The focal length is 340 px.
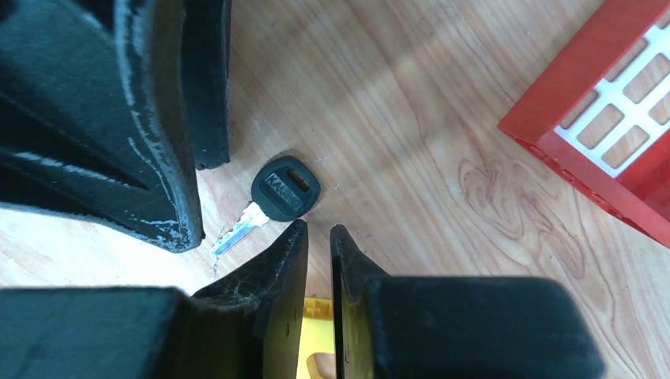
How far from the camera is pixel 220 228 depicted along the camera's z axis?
160 millimetres

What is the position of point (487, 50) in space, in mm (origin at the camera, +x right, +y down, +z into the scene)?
(59, -52, 127)

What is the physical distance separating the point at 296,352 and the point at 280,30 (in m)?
0.118

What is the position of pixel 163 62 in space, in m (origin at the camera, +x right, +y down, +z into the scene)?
(-0.029, -0.022, 0.059)

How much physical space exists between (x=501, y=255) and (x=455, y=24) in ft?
0.336

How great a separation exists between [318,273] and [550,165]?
11.1 cm

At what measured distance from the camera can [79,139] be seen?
75mm

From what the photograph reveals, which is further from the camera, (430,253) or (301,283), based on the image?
(430,253)

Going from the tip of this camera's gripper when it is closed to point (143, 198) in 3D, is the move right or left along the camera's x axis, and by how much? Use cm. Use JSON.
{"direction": "left", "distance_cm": 4.5}

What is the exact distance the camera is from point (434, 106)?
0.443 feet

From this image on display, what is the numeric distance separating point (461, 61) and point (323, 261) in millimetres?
105

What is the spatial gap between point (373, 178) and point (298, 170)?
0.106 ft

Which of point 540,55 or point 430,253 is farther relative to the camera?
point 430,253

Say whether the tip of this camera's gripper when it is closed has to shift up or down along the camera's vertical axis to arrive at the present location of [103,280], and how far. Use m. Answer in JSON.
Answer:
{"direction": "down", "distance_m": 0.030}

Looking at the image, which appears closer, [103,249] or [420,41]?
[420,41]

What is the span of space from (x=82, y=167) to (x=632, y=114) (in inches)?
7.24

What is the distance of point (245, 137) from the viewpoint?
0.472 ft

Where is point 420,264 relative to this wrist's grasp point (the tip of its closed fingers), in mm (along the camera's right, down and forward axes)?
(48, 18, 10)

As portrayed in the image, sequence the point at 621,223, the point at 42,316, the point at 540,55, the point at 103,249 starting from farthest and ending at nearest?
the point at 103,249 > the point at 621,223 > the point at 540,55 > the point at 42,316

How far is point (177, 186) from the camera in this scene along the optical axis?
0.087m

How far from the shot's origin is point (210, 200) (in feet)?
0.509

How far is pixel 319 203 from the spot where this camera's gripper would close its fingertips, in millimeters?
11

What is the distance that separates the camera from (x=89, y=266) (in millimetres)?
172

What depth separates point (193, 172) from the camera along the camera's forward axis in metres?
0.092

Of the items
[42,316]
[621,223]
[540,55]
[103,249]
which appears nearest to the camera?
[42,316]

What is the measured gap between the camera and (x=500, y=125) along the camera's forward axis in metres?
0.133

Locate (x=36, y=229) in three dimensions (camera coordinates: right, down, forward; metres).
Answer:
(-0.146, 0.021, 0.166)
